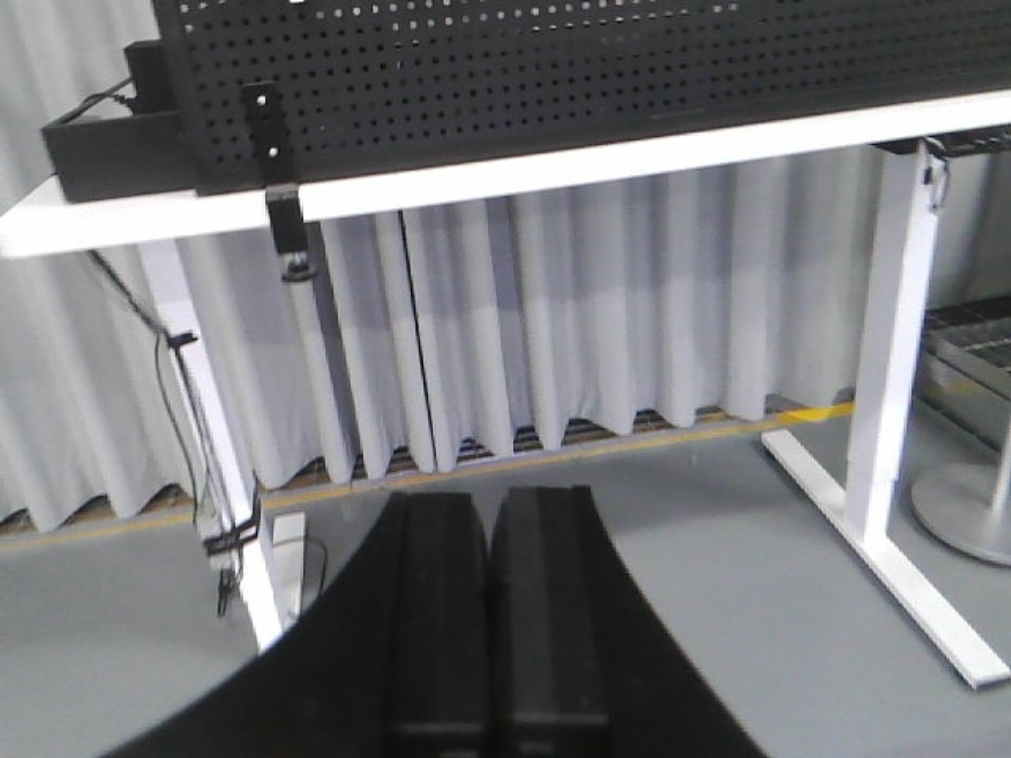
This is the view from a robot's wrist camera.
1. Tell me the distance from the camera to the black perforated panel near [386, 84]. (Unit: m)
0.694
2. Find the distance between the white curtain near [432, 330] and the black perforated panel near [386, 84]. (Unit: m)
0.852
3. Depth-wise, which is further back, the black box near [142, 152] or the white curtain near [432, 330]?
white curtain
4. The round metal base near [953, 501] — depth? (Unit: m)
1.451
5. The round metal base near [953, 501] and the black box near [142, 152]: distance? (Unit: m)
1.465
